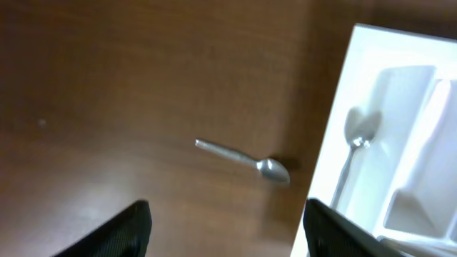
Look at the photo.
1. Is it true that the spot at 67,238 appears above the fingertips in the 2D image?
No
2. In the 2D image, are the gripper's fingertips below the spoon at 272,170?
Yes
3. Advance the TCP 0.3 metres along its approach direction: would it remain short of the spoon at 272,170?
No
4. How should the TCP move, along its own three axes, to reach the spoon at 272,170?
59 millimetres to the right, 118 millimetres down, 189 millimetres forward
